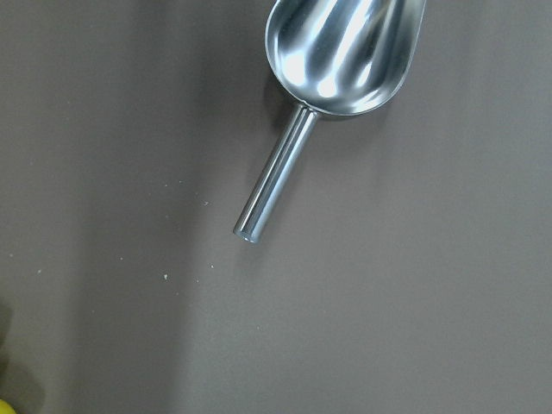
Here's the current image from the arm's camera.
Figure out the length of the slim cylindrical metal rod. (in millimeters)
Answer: About 94 millimeters.
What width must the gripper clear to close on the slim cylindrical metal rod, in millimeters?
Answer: About 16 millimeters.
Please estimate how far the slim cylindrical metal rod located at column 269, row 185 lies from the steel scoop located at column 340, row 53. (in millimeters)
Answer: About 106 millimeters.
